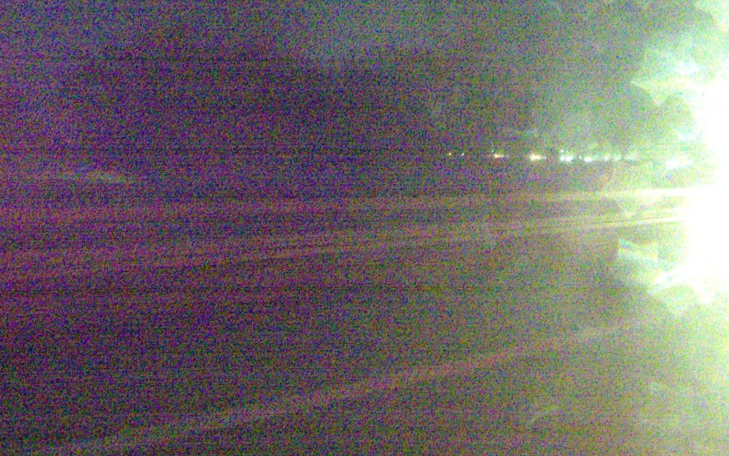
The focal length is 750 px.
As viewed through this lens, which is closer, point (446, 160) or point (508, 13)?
point (508, 13)

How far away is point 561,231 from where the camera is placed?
541 inches

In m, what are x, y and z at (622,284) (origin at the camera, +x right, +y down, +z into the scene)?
(3.48, 0.73, 10.13)

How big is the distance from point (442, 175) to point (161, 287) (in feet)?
37.7

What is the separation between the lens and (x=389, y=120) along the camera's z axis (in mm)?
21422

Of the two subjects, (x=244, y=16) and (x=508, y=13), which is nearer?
(x=244, y=16)

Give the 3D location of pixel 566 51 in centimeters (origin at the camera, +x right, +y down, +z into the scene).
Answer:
(567, -475, 2052)

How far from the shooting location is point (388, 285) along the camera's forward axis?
10.2 metres

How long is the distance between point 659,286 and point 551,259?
2763 mm

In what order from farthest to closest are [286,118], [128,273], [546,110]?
[546,110] > [286,118] > [128,273]

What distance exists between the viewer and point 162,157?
42.4ft

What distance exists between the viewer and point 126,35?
1146 cm

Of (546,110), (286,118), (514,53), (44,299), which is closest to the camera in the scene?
(44,299)

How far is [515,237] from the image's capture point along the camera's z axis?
1301 cm

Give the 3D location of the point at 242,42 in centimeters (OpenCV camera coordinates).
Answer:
(-201, -294, 1228)

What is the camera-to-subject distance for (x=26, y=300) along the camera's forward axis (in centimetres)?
771

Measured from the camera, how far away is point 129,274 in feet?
28.7

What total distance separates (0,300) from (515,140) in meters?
15.0

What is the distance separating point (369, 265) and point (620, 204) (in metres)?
7.09

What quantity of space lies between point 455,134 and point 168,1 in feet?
29.0

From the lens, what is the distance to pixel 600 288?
32.1ft

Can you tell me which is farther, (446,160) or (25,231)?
(446,160)

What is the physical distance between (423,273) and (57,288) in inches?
189
